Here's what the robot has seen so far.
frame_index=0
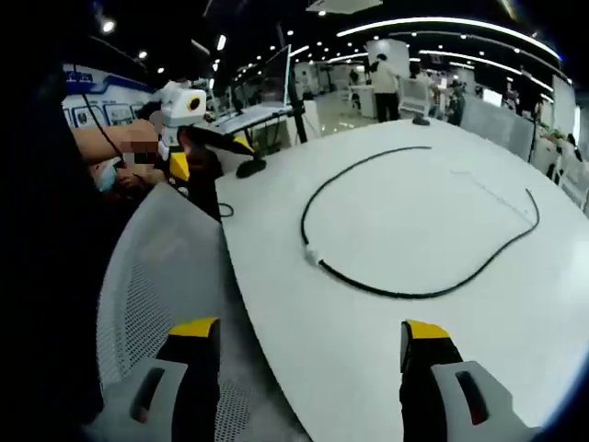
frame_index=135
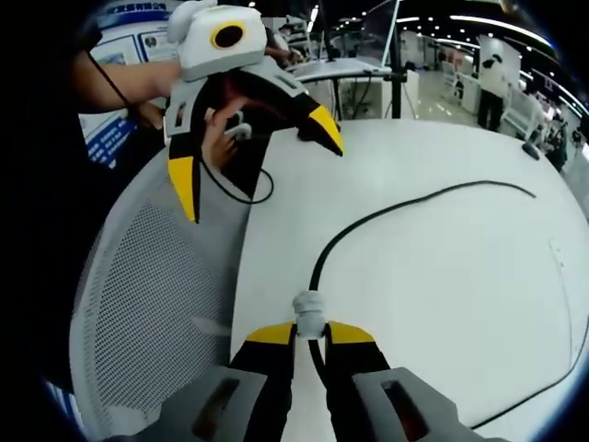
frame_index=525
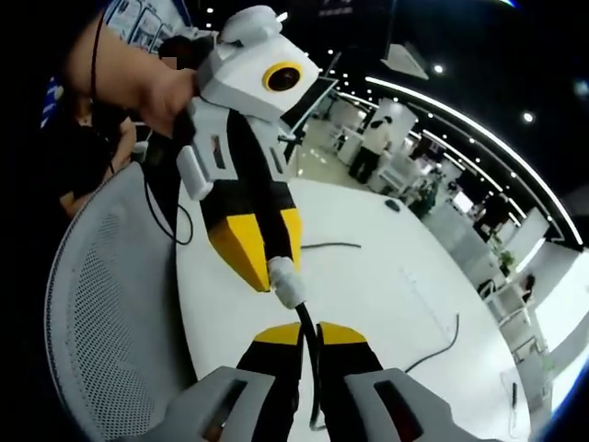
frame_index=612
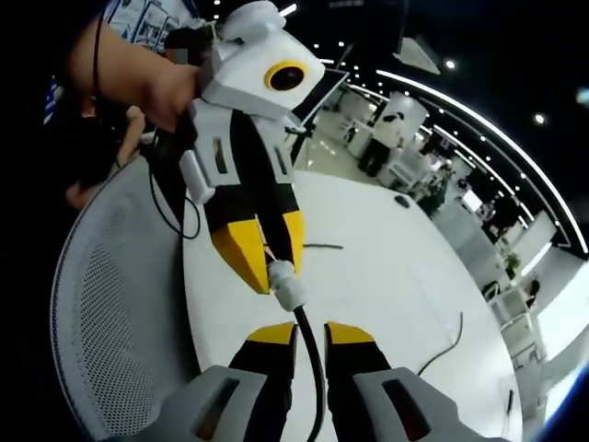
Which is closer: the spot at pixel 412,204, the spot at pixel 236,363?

Pretty sure it's the spot at pixel 236,363.

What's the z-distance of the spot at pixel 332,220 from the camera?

Estimated at 0.542 m.

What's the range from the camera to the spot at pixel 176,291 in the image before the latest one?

Maybe 0.249 m.

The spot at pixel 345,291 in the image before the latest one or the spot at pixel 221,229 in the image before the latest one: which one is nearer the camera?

Closer: the spot at pixel 221,229 in the image before the latest one

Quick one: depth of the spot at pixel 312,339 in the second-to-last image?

Its depth is about 0.105 m.

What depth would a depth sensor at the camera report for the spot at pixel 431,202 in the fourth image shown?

2.110 m.

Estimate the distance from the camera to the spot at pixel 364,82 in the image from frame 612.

Somewhere near 4.380 m.

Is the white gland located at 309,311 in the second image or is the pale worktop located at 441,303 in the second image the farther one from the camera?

The pale worktop is further away.

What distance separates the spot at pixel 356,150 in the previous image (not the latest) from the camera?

Estimated at 3.712 m.

